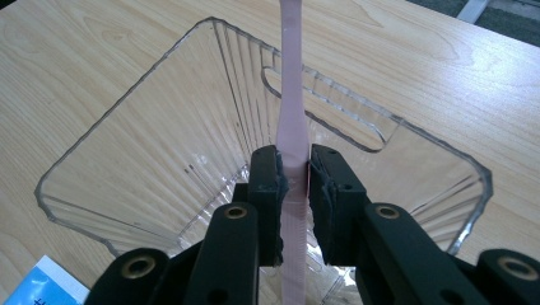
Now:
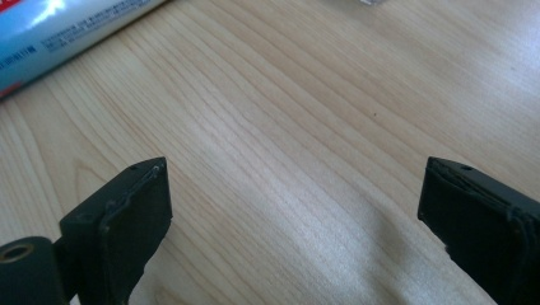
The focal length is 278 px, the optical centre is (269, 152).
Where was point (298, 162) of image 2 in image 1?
out of view
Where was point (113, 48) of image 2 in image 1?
out of view
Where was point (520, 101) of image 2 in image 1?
out of view
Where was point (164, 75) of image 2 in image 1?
out of view
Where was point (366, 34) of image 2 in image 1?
out of view
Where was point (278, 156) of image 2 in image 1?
out of view
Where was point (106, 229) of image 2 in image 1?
on the gripper
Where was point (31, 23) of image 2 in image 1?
out of view
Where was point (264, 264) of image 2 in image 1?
out of view
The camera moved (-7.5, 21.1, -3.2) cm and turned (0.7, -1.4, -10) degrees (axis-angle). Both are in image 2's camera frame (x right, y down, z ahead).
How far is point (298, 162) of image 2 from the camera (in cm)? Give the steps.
Same point in image 1: out of view, so can't triangulate
Estimated depth: about 12.9 cm
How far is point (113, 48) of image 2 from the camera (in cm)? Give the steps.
Same point in image 1: out of view, so can't triangulate
Estimated depth: about 16.8 cm
